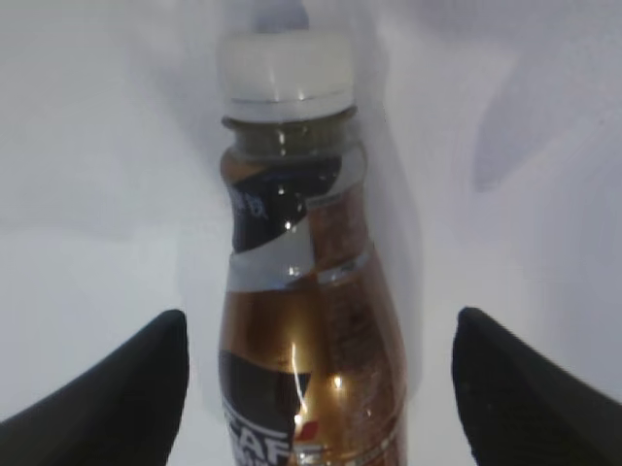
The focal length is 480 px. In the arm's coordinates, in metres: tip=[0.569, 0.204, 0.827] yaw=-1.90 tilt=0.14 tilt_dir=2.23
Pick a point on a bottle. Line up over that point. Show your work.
Bottle: pixel (302, 290)
Where the gripper would land: (320, 343)
Gap right in the image ≈ -0.005 m
Gap up in the image ≈ 0.014 m
Image right, in the arm's axes = (cos(yaw), sin(yaw)) = (cos(-1.90), sin(-1.90)) = (-0.323, -0.946)
Image up, in the arm's axes = (-sin(yaw), cos(yaw)) = (0.946, -0.323)
Move = gap right * image right + gap up * image up = -0.005 * (-0.323, -0.946) + 0.014 * (0.946, -0.323) = (0.015, 0.000) m
Target = tip + move = (0.569, 0.204) + (0.015, 0.000) = (0.584, 0.204) m
Distance to move = sqrt(0.015^2 + 0.000^2) = 0.015 m
Lined up already (within 0.02 m)? 0.015 < 0.02, so yes
